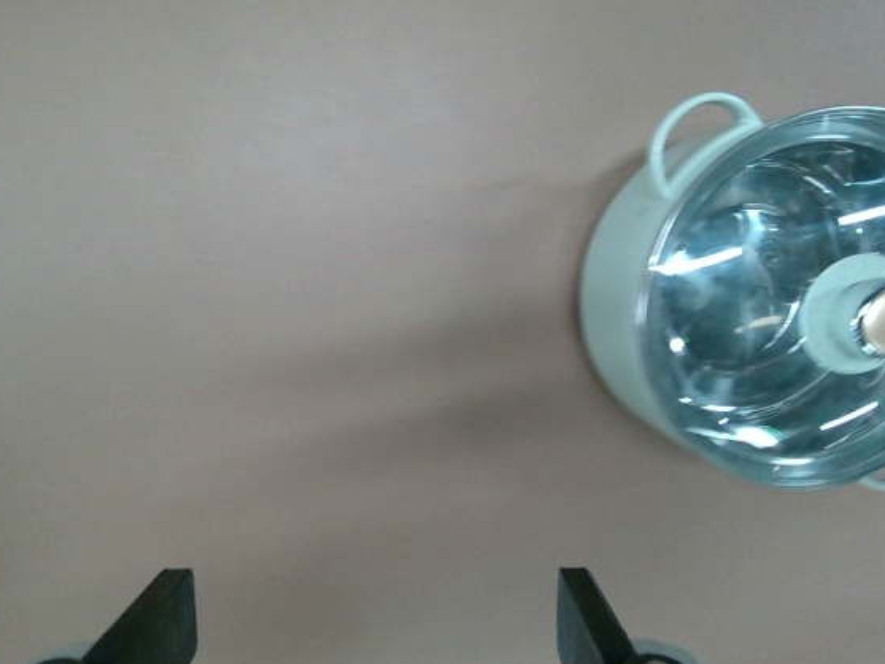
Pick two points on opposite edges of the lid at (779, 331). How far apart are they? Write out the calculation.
True span ≈ 23.7 cm
Endpoints: (779, 123), (779, 483)
Apparent span = 483 - 123 = 360 px
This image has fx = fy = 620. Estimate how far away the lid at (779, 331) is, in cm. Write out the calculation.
Distance = focal length × true span / apparent span = 620 × 23.7 / 360 = 40.8 cm
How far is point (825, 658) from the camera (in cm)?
58.5
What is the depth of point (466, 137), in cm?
48.2
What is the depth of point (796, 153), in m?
0.399
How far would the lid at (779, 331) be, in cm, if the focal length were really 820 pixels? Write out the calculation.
Distance = focal length × true span / apparent span = 820 × 23.7 / 360 = 54.0 cm
